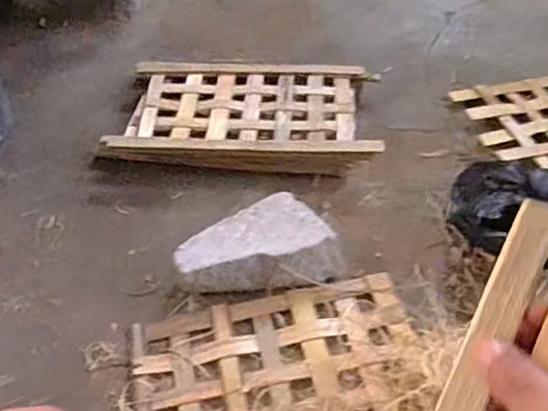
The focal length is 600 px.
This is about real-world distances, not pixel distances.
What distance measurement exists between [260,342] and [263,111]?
40.3 centimetres

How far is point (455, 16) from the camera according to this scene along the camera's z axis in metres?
1.220

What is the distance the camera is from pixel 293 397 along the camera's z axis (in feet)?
2.309

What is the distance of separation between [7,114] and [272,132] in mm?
447

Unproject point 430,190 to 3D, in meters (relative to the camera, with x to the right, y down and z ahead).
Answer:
(0.239, -0.024, 0.932)

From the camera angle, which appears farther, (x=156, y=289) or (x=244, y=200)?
(x=244, y=200)

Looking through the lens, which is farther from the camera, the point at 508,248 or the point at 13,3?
the point at 13,3

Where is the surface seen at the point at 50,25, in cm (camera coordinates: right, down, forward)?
(-45.2, -36.4, 119.0)

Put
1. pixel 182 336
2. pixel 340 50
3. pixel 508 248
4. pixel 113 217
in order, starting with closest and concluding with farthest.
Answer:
pixel 508 248 → pixel 182 336 → pixel 113 217 → pixel 340 50

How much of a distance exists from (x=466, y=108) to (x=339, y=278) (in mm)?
414

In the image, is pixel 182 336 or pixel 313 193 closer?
pixel 182 336

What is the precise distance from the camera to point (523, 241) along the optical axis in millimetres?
297

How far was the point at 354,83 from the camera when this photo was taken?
3.402 ft

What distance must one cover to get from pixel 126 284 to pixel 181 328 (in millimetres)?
107

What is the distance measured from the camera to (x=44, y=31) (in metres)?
1.192

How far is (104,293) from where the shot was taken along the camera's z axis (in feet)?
2.647

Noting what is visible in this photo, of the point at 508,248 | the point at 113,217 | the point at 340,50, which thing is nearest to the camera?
the point at 508,248

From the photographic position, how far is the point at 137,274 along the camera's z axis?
828 mm

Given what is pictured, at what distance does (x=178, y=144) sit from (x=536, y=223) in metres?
0.717

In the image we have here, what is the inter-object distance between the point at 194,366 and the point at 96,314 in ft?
0.508

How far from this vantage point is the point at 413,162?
0.977 metres

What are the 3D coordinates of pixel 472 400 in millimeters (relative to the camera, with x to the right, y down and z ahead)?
(93, 92, 287)

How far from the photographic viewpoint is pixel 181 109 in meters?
0.986
